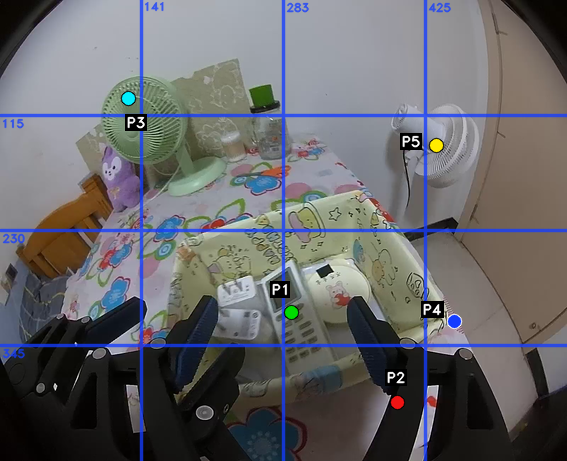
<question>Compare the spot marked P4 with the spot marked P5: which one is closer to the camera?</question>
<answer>the spot marked P4</answer>
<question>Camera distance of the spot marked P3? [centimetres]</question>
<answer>~27.2 cm</answer>
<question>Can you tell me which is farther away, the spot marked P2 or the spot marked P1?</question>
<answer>the spot marked P1</answer>
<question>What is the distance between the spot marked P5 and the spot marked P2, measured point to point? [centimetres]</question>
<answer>~67.8 cm</answer>
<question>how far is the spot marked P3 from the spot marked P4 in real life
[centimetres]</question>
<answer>~61.8 cm</answer>
